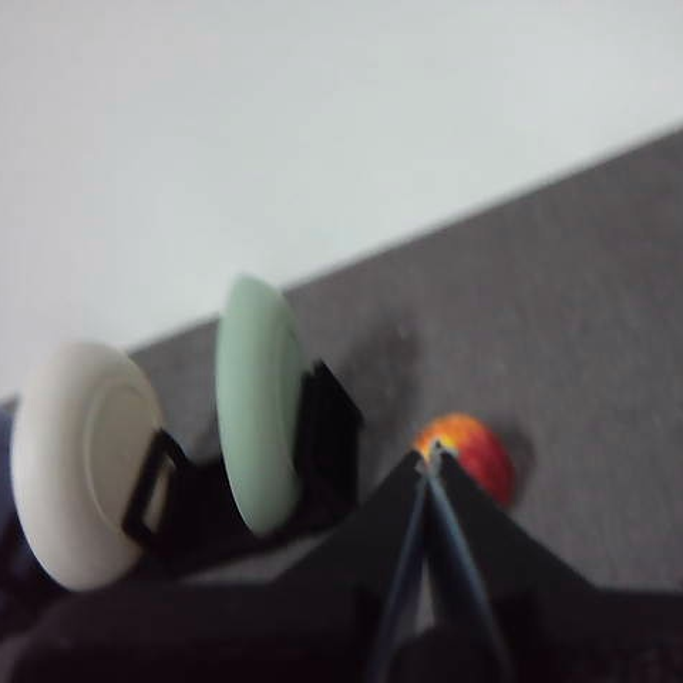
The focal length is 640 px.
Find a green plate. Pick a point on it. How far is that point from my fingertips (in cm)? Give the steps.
Where the fingertips would meet: at (434, 463), depth ≈ 13.4 cm
Green plate: at (258, 349), depth ≈ 41.3 cm
Ahead = object depth - fingertip depth = 41.3 - 13.4 = 27.9 cm
Right of the fingertips ≈ -11.4 cm
Down from the fingertips ≈ -2.0 cm
Straight-line distance = √(ahead² + right² + down²) = √(27.9² + (-11.4)² + (-2.0)²) = 30.2 cm
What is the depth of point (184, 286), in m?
0.831
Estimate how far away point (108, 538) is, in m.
0.482
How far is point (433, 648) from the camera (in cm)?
7.5
